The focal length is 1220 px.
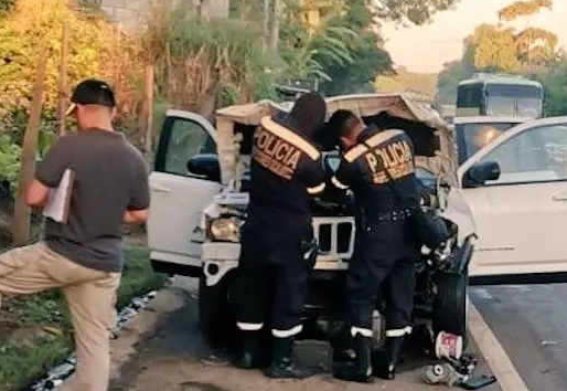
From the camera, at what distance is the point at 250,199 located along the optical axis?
7980 millimetres

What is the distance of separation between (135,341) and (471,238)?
2.56 metres

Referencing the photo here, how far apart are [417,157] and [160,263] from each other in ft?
7.34

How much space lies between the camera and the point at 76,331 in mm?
6086

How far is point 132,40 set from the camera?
19.9 metres

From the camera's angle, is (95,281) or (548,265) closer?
(95,281)

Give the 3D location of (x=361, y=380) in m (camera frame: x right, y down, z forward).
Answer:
(0.50, 1.19, 7.86)

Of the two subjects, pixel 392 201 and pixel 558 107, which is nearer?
pixel 392 201

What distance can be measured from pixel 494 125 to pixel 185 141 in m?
2.65

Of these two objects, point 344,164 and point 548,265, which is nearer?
point 344,164

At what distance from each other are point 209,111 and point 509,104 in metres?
21.7

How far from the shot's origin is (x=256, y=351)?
26.8ft

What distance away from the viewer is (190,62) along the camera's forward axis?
2039 cm

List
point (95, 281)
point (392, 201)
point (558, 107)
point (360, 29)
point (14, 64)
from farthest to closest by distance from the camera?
1. point (558, 107)
2. point (360, 29)
3. point (14, 64)
4. point (392, 201)
5. point (95, 281)

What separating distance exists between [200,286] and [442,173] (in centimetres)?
217

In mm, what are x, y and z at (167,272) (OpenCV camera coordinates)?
(-956, 630, 10028)

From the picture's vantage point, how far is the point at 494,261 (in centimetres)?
990

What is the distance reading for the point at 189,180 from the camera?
984 centimetres

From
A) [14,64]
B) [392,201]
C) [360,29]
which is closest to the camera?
[392,201]

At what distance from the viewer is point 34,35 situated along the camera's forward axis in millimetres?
16601

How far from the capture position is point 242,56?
2109cm

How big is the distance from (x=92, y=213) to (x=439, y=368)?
298cm

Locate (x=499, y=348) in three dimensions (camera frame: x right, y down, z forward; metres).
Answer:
(1.65, 1.17, 9.28)
